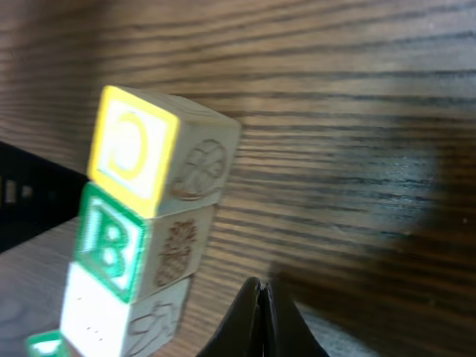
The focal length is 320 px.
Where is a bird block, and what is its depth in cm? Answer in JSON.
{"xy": [138, 252], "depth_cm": 9.1}
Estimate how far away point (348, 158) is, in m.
0.089
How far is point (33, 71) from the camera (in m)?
0.166
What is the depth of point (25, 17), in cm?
16.6
